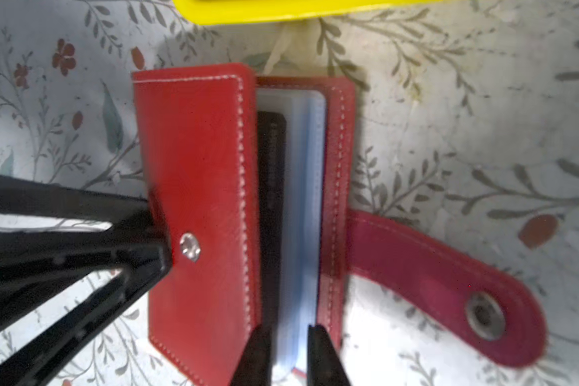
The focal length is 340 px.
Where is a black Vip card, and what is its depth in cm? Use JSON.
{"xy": [272, 124], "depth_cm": 9.7}
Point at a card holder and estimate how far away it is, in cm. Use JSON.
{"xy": [195, 103], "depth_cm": 9.5}
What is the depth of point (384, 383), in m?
0.120
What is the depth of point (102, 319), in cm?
10.7
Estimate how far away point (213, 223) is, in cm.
9.9
